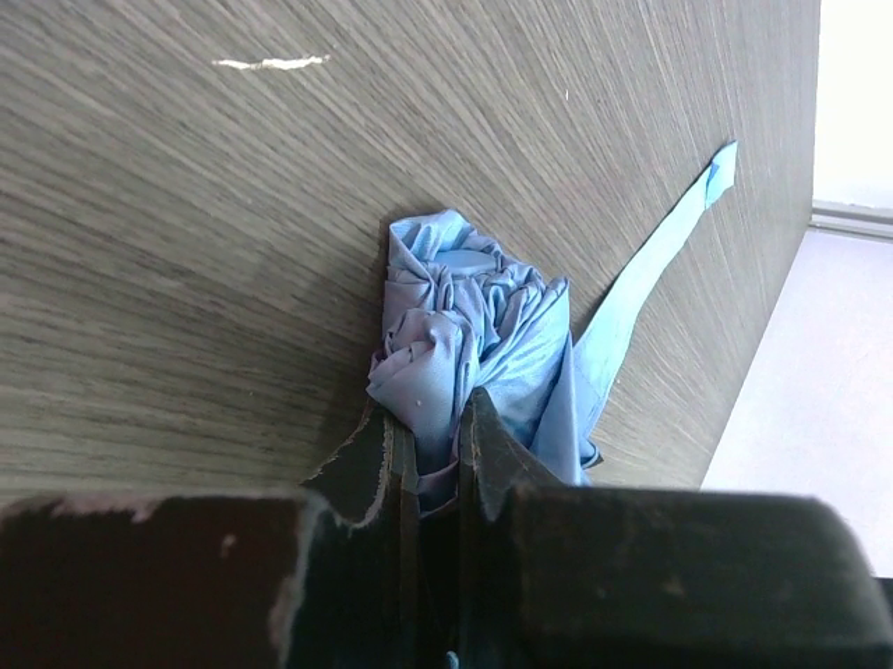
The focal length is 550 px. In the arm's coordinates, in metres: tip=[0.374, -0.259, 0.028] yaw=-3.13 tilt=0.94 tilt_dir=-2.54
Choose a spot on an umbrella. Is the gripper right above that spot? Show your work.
Umbrella: at (468, 335)
Spot straight below the gripper: (387, 382)
Error right in the image ≈ -0.003 m
Error up in the image ≈ 0.025 m
Image right, in the arm's axes = (cos(yaw), sin(yaw)) = (cos(-3.13), sin(-3.13)) = (-1.000, -0.012)
Image up, in the arm's axes = (-sin(yaw), cos(yaw)) = (0.012, -1.000)
Move = error right × image right + error up × image up = -0.003 × (-1.000, -0.012) + 0.025 × (0.012, -1.000) = (0.003, -0.025) m
Target = tip + move = (0.374, -0.259) + (0.003, -0.025) = (0.377, -0.284) m
Distance to move = √(0.003² + (-0.025)²) = 0.025 m
Lined up (within 0.02 m)? 0.025 ≥ 0.02, so no
